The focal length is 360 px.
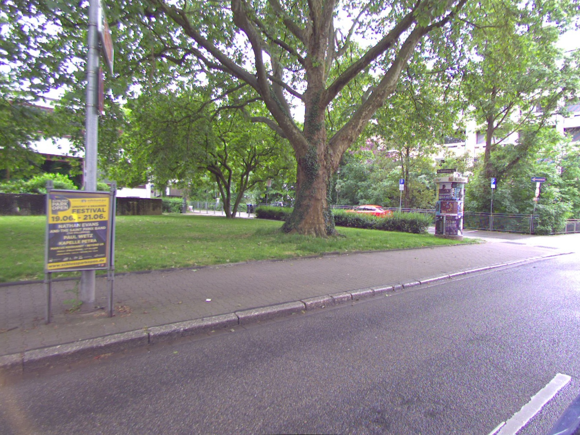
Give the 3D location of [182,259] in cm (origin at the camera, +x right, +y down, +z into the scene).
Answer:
(-234, 88, 799)

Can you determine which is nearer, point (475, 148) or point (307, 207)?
point (307, 207)

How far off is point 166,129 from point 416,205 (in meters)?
22.8

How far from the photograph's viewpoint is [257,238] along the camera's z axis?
37.8 ft

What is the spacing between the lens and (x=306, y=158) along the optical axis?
11.9 m

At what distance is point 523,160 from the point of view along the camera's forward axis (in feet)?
78.1

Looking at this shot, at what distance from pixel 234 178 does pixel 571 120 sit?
36837mm

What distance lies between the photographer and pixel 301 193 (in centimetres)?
1229

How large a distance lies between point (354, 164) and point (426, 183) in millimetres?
7000

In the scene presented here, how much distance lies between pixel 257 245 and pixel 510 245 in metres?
11.1

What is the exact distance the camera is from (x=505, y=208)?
25.1 meters

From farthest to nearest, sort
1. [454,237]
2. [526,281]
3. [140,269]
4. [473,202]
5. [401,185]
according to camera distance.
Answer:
1. [401,185]
2. [473,202]
3. [454,237]
4. [526,281]
5. [140,269]

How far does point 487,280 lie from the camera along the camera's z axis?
26.3 feet

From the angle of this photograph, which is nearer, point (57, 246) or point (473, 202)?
point (57, 246)

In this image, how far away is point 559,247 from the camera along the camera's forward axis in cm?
1497

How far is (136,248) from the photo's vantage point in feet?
29.1

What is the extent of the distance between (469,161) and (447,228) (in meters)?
28.7

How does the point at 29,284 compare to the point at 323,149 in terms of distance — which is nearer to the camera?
the point at 29,284

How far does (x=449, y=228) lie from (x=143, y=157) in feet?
57.7

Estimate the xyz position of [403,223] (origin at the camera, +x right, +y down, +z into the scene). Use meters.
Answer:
(6.78, 0.35, 21.18)

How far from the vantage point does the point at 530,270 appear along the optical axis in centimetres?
929

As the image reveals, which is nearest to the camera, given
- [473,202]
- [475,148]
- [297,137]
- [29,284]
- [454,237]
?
[29,284]

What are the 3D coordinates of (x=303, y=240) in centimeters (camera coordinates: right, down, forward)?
(42, 69, 1118)
